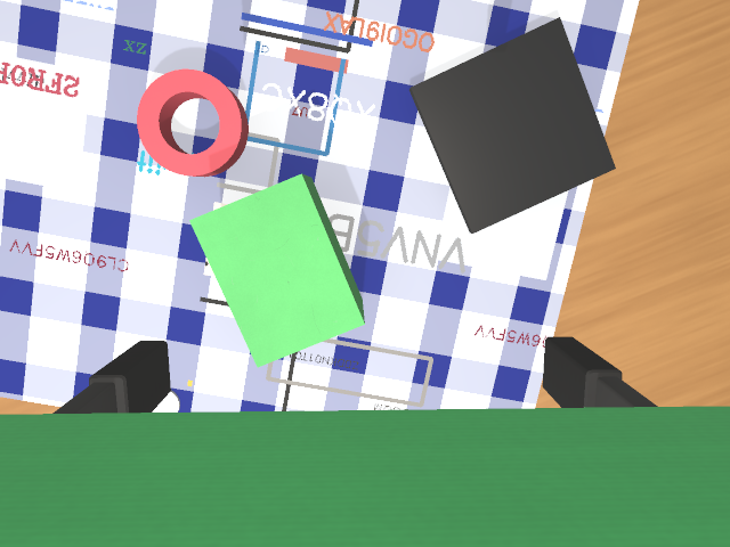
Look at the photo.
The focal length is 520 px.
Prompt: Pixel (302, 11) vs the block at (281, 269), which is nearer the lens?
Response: the block at (281, 269)

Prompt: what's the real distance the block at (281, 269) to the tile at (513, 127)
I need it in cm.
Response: roughly 15.3 cm

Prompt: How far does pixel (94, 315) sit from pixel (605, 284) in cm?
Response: roughly 30.7 cm

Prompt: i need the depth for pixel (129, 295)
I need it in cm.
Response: roughly 30.5 cm

